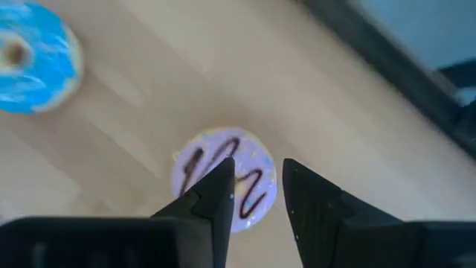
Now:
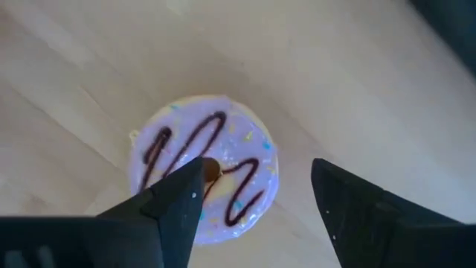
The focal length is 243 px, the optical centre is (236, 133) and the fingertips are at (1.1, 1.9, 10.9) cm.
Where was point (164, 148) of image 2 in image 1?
[198, 162]
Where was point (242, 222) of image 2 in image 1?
[252, 216]
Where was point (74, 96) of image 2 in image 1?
[133, 127]
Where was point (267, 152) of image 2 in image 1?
[268, 164]
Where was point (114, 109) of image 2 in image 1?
[160, 137]
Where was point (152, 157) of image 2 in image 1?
[190, 169]
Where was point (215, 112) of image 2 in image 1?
[232, 137]
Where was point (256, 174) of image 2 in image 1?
[260, 181]
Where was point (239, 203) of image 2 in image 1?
[249, 202]
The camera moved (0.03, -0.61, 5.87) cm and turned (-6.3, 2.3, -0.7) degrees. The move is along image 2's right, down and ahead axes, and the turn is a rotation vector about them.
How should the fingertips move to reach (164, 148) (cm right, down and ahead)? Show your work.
Same point in image 1: (198, 162)
Lens distortion: small
With the camera's turn undone = (198, 162) rotated by (6.3, -2.3, 0.7) degrees = (188, 135)
Parallax in x = 188 − 164 = 24 px
Pixels from centre = 188 − 236 = -48 px
Depth = (focal length × move right − pixels from centre × move ahead) / parallax = (243 × 0.03 − (-48) × 5.87) / 24 = (7.29 − (-281.76)) / 24 = 289.05 / 24 = 12.0 cm
Right of the camera = (x − centre x) × depth / focal length = (164 − 236) × 12.0 / 243 = -3.6 cm
Down from the camera = (y − centre y) × depth / focal length = (148 − 133) × 12.0 / 243 = 0.7 cm
Offset = (right, down, depth) − fingertips = (-3.6, 0.7, 12.0) − (1.1, 1.9, 10.9) = (-4.7, -1.2, 1.1) cm
Would the fingertips close on that exact spot? maybe
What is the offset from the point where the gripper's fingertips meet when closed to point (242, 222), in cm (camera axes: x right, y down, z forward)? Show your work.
Same point in image 1: (252, 216)
Lens distortion: small
With the camera's turn undone = (252, 216) rotated by (6.3, -2.3, 0.7) degrees = (241, 187)
Parallax in y = 187 − 222 = -35 px
Pixels from centre = 187 − 133 = 54 px
Depth = (focal length × move down − pixels from centre × move ahead) / parallax = (243 × (-0.61) − 54 × 5.87) / (-35) = (-148.23 − 316.98) / (-35) = -465.21 / (-35) = 13.3 cm
Right of the camera = (x − centre x) × depth / focal length = (242 − 236) × 13.3 / 243 = 0.3 cm
Down from the camera = (y − centre y) × depth / focal length = (222 − 133) × 13.3 / 243 = 4.9 cm
Offset = (right, down, depth) − fingertips = (0.3, 4.9, 13.3) − (1.1, 1.9, 10.9) = (-0.8, 3.0, 2.4) cm
Would the fingertips close on that exact spot? no
